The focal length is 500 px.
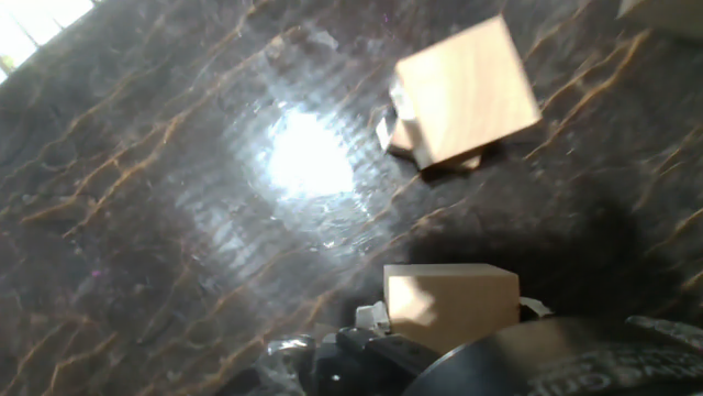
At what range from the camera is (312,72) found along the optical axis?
316 mm

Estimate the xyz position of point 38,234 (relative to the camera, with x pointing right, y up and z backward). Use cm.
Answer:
(-20.4, -2.1, -31.8)

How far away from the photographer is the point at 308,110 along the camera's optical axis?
31.7 cm

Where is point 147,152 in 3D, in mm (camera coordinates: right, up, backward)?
(-134, 31, -317)

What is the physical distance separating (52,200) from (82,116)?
5.7 cm

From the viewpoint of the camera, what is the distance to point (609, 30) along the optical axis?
0.316 metres

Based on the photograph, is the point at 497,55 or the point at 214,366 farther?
the point at 214,366

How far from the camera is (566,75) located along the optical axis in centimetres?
31.7

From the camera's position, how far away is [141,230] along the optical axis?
1.044 ft

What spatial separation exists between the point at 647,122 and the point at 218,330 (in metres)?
0.304

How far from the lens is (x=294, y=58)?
316mm

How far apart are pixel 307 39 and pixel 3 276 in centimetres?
24.6

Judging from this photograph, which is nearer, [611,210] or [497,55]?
[497,55]

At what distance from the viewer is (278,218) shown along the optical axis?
31.9cm

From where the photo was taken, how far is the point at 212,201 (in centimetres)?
31.8

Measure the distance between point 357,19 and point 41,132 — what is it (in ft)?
0.699

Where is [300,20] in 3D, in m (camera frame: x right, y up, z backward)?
(-0.037, 0.114, -0.315)

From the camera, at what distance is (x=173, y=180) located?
31.8 centimetres

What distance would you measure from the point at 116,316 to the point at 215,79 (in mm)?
163

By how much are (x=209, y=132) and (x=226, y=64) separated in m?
0.044

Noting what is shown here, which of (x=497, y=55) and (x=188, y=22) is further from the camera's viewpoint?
(x=188, y=22)
